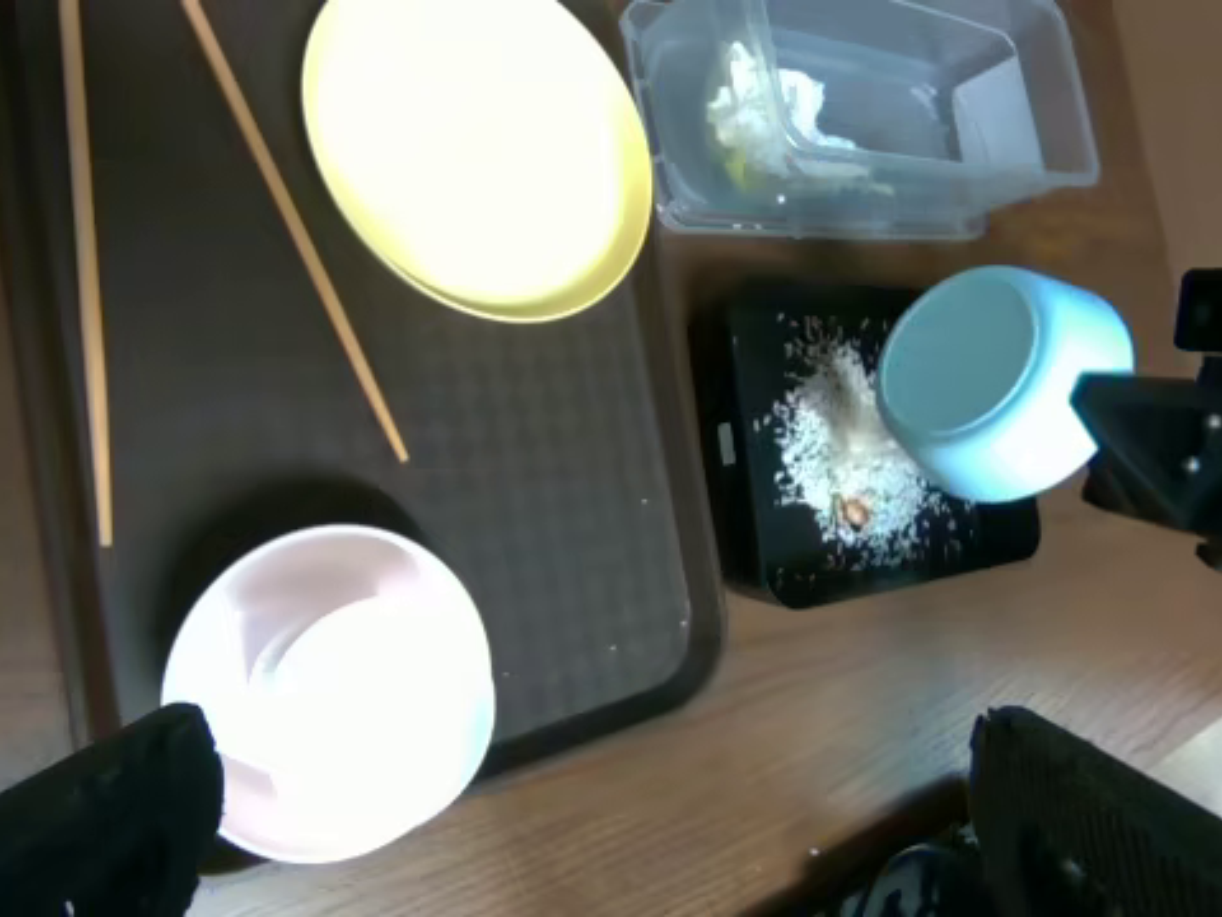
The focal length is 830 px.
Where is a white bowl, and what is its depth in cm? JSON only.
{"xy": [332, 661], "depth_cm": 33.7}
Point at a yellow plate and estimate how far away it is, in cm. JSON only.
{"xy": [472, 118], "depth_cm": 41.3}
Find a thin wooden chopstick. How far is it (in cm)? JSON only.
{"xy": [217, 54], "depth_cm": 35.0}
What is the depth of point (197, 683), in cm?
29.0
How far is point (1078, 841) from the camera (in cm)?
7.7
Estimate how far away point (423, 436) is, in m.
0.380
